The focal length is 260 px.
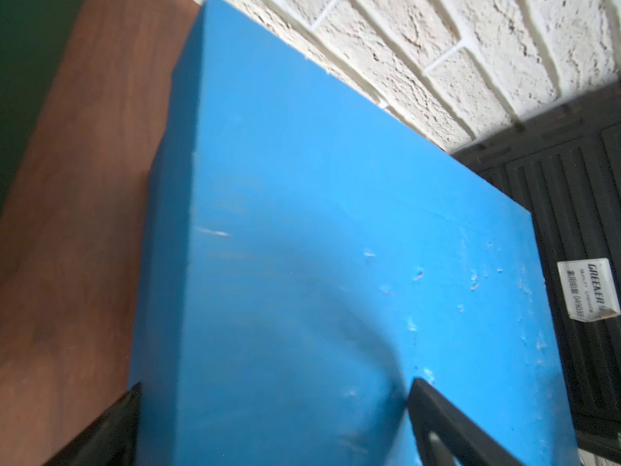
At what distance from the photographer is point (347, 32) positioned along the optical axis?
0.28 metres

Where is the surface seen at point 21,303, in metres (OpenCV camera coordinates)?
(-0.140, 0.032, 0.111)

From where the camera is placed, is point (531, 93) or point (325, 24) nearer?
point (325, 24)

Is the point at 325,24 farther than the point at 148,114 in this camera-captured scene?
Yes

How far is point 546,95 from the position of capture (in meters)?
0.35

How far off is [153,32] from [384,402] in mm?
248

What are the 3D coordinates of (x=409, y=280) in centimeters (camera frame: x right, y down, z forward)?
(4.2, 1.9, 11.7)

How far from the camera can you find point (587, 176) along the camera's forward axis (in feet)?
1.13

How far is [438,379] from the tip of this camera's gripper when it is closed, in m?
0.07

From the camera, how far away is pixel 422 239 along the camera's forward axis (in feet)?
0.43

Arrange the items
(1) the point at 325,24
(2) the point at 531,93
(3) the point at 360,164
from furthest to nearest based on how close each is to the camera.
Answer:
(2) the point at 531,93, (1) the point at 325,24, (3) the point at 360,164

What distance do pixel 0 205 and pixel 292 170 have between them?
0.14m

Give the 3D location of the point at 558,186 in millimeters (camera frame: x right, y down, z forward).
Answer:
(306, -54, 361)

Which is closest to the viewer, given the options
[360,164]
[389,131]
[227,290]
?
[227,290]

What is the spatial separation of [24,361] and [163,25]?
21.6 centimetres

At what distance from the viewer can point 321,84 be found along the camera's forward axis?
10.3 cm

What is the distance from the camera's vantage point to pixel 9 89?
0.09 metres

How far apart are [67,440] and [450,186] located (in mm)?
238

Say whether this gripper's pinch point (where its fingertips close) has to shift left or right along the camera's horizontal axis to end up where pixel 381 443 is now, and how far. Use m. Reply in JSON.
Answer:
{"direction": "right", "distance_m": 0.033}

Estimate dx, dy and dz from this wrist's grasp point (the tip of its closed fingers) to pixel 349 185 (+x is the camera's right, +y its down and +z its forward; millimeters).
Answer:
(24, -69, 9)

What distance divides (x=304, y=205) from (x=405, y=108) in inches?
13.38

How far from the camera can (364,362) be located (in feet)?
0.29

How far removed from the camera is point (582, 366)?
13.60 inches

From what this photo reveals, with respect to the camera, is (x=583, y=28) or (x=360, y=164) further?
(x=583, y=28)

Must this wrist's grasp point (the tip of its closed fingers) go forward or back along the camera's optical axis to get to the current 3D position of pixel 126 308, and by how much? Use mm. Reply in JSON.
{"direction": "forward", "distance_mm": 45}

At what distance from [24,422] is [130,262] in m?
0.08

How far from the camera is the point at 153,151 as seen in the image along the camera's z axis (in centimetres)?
16.3
